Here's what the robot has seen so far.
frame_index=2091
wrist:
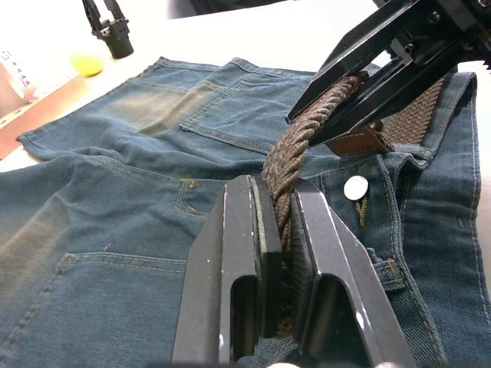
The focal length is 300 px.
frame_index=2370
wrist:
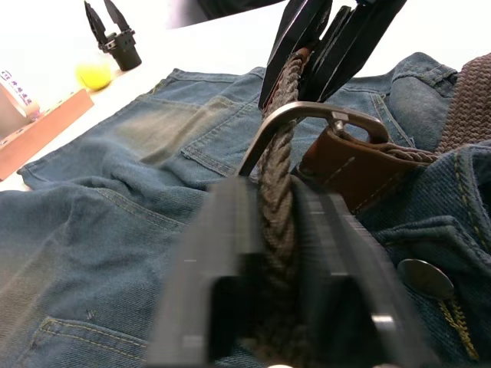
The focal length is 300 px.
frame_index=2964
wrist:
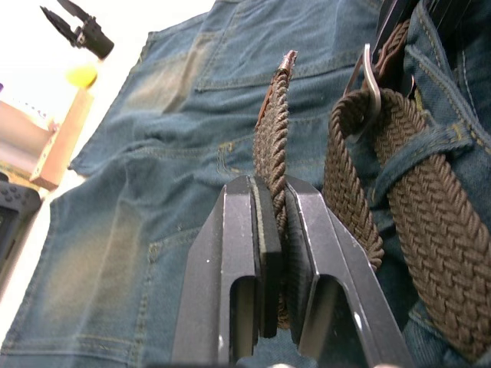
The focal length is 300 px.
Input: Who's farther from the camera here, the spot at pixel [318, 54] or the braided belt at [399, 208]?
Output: the spot at pixel [318, 54]
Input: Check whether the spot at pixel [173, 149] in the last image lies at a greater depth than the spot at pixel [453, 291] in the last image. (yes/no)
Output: yes
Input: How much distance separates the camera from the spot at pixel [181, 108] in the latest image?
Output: 13.8 inches
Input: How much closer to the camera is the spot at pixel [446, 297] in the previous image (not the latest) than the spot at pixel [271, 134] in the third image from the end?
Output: 8.5 inches
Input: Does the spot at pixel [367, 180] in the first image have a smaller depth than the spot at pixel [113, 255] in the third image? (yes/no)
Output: yes
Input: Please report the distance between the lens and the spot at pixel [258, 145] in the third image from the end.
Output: 12.0 inches
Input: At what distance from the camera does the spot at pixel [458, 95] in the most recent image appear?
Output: 4.9 inches
